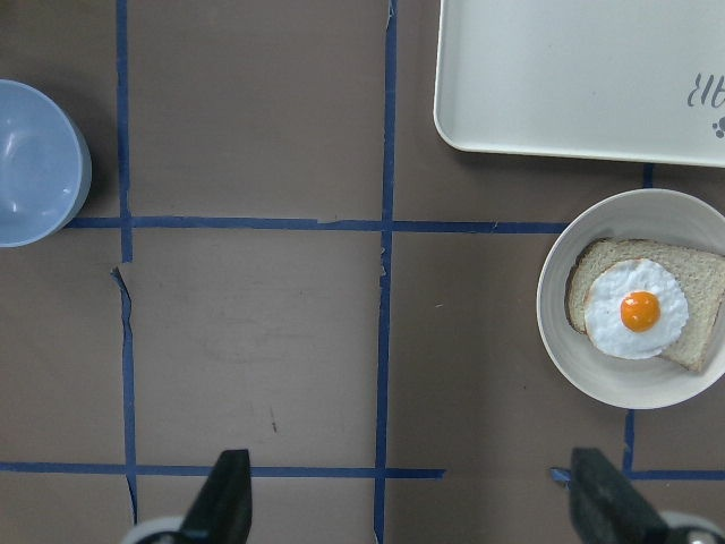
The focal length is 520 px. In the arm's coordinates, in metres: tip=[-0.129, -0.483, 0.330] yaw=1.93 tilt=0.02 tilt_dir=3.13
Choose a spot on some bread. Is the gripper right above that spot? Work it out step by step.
Bread: at (698, 271)
Going straight down, the gripper lands at: (376, 303)
Gap right in the image ≈ 0.292 m
Gap up in the image ≈ 0.030 m
Image right, in the arm's axes = (cos(yaw), sin(yaw)) = (cos(1.93), sin(1.93)) = (-0.352, 0.936)
Image up, in the arm's axes = (-sin(yaw), cos(yaw)) = (-0.936, -0.352)
Move = gap right × image right + gap up × image up = 0.292 × (-0.352, 0.936) + 0.030 × (-0.936, -0.352) = (-0.131, 0.263) m
New position = tip + move = (-0.129, -0.483) + (-0.131, 0.263) = (-0.260, -0.220) m
Distance to move = √((-0.131)² + 0.263²) = 0.294 m
Lined up (within 0.02 m)? 0.294 ≥ 0.02, so no
